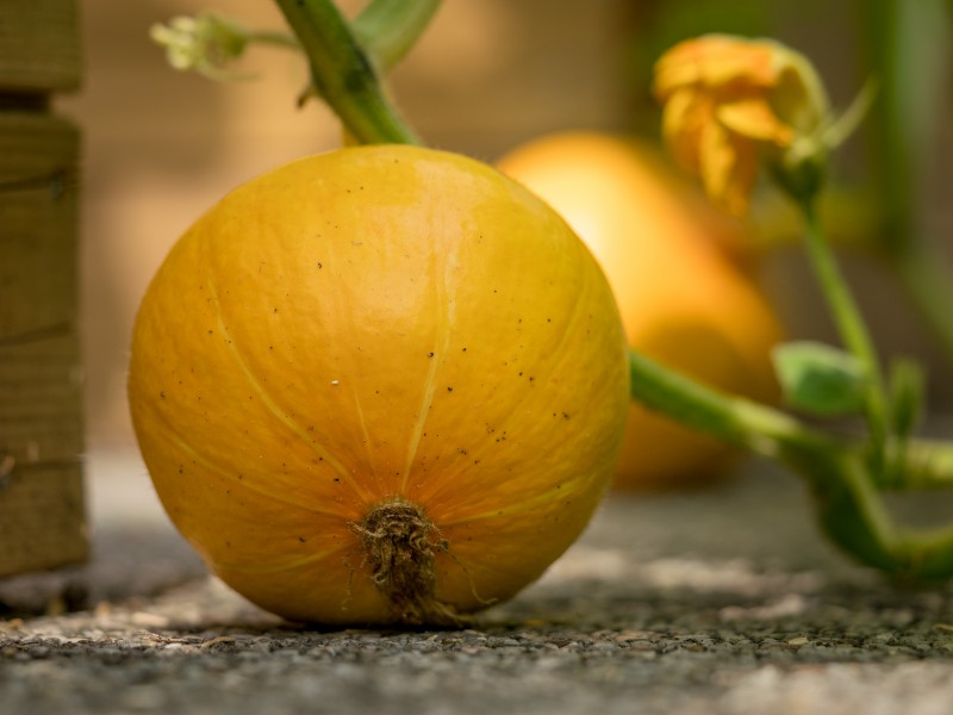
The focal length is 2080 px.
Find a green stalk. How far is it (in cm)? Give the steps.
Position in the image: (849, 327)
Edge pixels: (807, 200), (883, 462)
Size in the image = √((883 - 807)² + (462 - 200)²) = 273 px
Actual size ≈ 9.9 cm
Distance from the camera = focal length · actual size / size in the image = 2080 · 9.9 / 273 = 75.4 cm
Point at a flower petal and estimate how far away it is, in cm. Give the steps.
Position in the image: (716, 64)
Edge pixels: (655, 69), (773, 60)
Size in the image = √((773 - 655)² + (69 - 60)²) = 118 px
Actual size ≈ 4.2 cm
Distance from the camera = focal length · actual size / size in the image = 2080 · 4.2 / 118 = 74.0 cm
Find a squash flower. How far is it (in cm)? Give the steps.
Position in the image: (741, 113)
Edge pixels: (660, 58), (820, 168)
Size in the image = √((820 - 660)² + (168 - 58)²) = 194 px
Actual size ≈ 6.9 cm
Distance from the camera = focal length · actual size / size in the image = 2080 · 6.9 / 194 = 74.0 cm
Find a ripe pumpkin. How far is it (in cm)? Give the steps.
Position in the image: (379, 385)
Edge pixels: (132, 406), (626, 364)
Size in the image = √((626 - 132)² + (406 - 364)²) = 496 px
Actual size ≈ 14.2 cm
Distance from the camera = focal length · actual size / size in the image = 2080 · 14.2 / 496 = 59.5 cm
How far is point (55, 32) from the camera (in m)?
0.686
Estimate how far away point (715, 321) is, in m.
1.031
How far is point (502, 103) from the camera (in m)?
1.315
